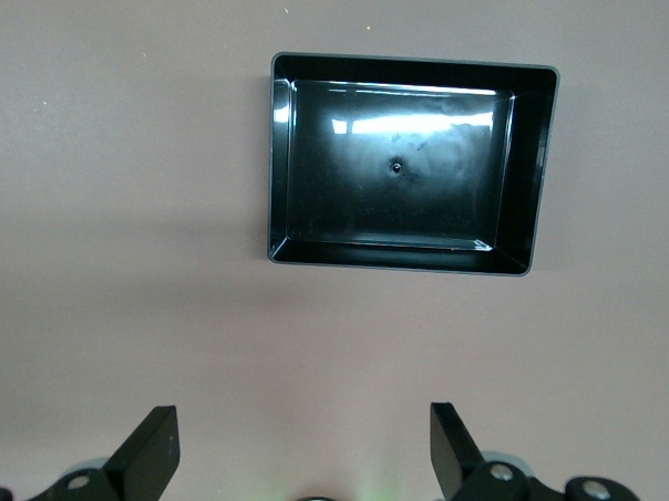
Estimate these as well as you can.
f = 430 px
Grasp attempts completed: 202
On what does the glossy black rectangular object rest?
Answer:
On a plain pale surface.
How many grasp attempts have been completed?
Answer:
A total of 202 grasp attempts have been completed.
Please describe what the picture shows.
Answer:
The picture shows an empty, shiny black tray on a plain pale surface, with two dark gripper fingers visible at the bottom edge.
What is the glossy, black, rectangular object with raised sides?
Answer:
It is an empty black tray.
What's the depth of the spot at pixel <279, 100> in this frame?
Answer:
about 54.8 cm
